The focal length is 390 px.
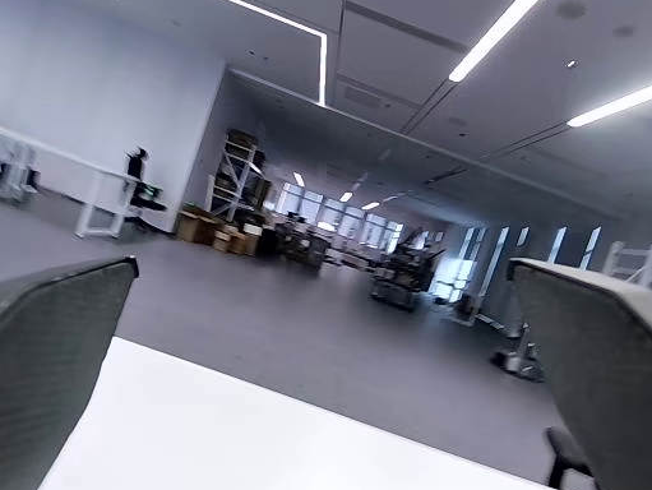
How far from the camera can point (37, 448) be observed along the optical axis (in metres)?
0.064

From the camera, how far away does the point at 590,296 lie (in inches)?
2.64

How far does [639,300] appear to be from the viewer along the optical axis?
61mm

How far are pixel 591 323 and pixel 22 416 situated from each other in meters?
0.094

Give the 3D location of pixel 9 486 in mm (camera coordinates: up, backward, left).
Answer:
(-36, -58, 48)

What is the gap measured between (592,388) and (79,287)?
95 millimetres

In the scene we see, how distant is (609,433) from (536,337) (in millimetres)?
24

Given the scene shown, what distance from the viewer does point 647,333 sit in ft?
0.184

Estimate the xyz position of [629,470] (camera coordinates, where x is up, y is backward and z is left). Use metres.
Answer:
(-0.035, -0.060, -0.048)

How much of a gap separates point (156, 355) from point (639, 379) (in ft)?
1.506

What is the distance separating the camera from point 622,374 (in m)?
0.061

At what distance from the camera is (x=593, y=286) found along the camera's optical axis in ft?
0.219

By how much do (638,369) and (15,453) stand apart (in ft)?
0.311

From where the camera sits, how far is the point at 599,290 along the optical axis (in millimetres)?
65

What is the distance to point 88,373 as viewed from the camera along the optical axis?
0.080 meters

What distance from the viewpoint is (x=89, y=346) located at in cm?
7.9

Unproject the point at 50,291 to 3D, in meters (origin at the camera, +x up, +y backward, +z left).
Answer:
(-0.008, -0.065, 0.046)
